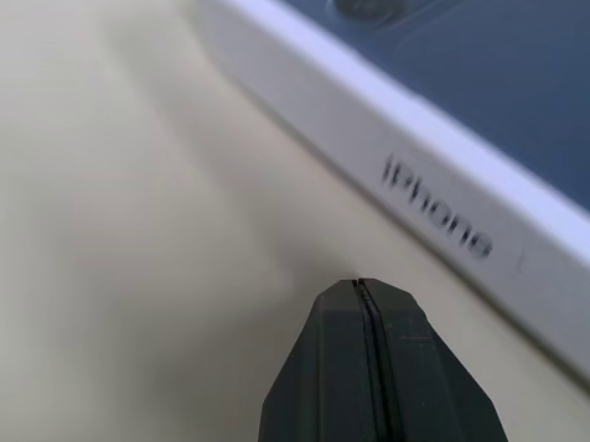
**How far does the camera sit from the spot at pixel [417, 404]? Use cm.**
5.8 centimeters.

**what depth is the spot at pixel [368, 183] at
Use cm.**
11.3 centimeters.

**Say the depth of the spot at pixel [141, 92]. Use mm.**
129 millimeters.

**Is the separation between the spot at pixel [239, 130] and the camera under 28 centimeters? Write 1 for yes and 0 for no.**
1

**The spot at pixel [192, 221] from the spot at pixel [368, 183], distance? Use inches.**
1.6 inches.

